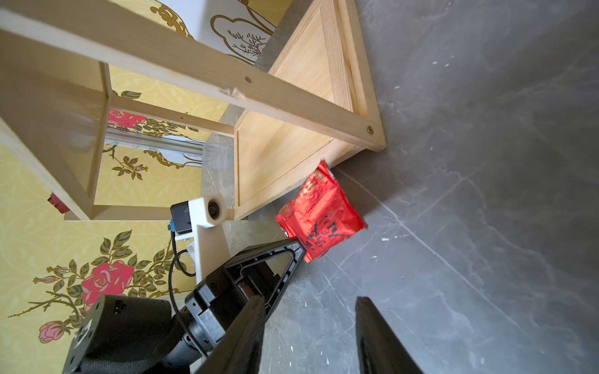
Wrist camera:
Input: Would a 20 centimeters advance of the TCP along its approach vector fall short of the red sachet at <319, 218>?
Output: No.
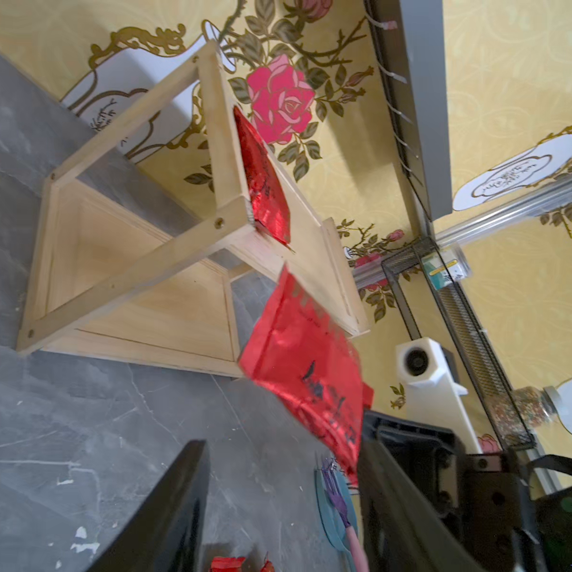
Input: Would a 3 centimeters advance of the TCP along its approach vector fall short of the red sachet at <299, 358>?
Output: Yes.
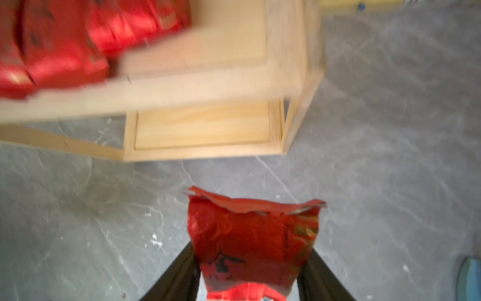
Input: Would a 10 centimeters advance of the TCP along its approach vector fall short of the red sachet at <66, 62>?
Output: No.
